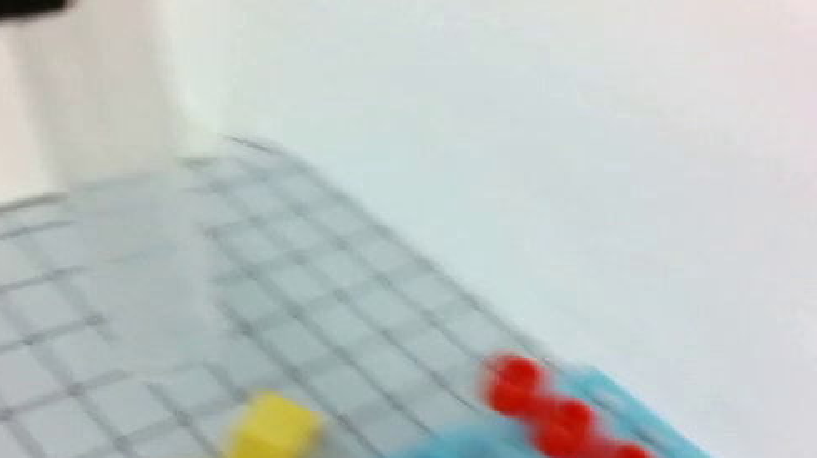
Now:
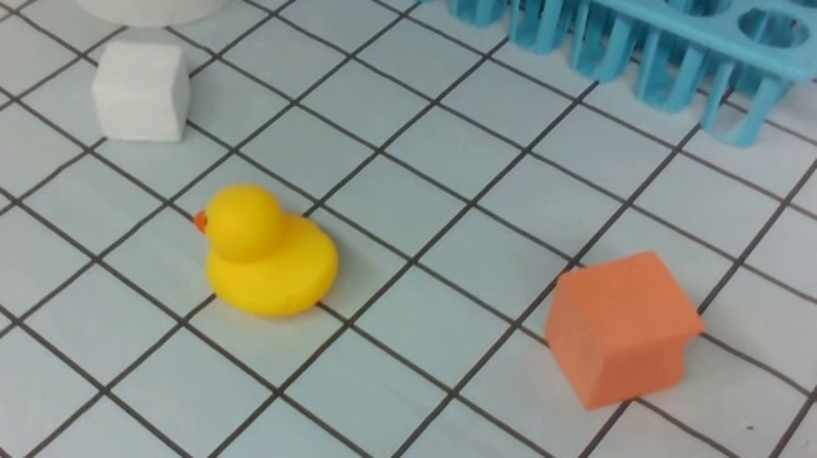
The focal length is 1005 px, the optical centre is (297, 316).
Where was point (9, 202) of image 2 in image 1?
out of view
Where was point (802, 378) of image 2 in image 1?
out of view
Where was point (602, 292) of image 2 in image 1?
out of view
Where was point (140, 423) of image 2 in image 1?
out of view
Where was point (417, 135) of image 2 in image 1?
out of view
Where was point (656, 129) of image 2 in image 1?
out of view
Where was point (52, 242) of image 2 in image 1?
out of view
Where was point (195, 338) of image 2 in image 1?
out of view
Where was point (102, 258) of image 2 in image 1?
out of view
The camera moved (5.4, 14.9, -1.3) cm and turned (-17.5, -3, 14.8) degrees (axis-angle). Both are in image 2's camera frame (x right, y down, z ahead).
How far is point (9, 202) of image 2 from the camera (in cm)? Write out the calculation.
In image 1: out of view, so can't triangulate
Depth ≈ 41.9 cm
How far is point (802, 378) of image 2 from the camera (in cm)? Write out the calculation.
In image 1: out of view, so can't triangulate
Depth ≈ 36.3 cm
